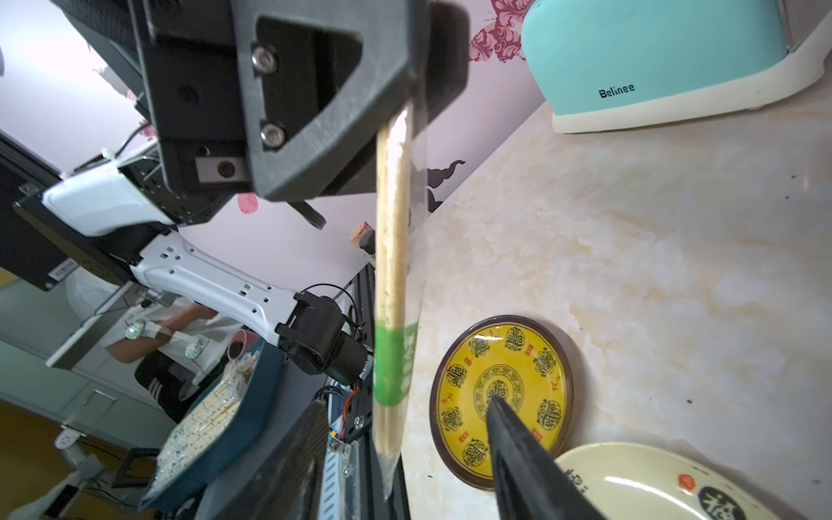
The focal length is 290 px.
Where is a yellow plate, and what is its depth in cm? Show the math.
Position in the image: (507, 358)
Endpoints: (431, 433), (568, 364)
Size in pixels = √((568 - 431)² + (433 - 364)²) = 153 px
Actual size ≈ 15.0 cm
Distance from the camera = focal length × actual size / size in pixels = 290 × 15.0 / 153 = 28.4 cm
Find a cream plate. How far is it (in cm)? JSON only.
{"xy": [637, 481], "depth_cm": 18.3}
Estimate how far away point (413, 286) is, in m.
0.086
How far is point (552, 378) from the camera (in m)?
0.259
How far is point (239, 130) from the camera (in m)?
0.110
